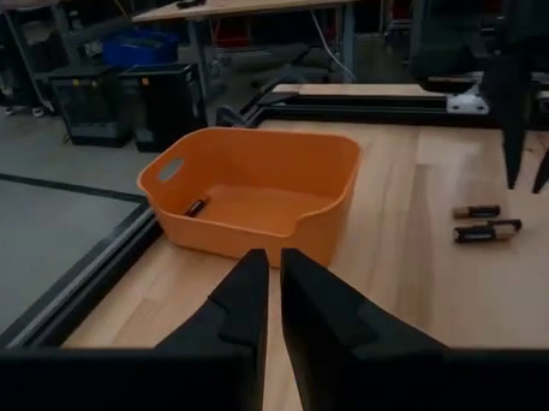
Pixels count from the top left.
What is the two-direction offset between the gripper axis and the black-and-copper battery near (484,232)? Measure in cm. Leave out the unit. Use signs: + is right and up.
[21.6, -9.3]
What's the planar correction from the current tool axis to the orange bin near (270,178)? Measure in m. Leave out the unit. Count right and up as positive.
[0.032, -0.082]
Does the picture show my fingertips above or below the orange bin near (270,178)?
below
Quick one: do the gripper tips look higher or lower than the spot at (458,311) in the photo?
higher
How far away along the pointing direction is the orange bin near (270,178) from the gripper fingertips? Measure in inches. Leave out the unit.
13.8
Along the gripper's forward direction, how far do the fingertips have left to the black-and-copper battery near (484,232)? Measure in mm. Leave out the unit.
223
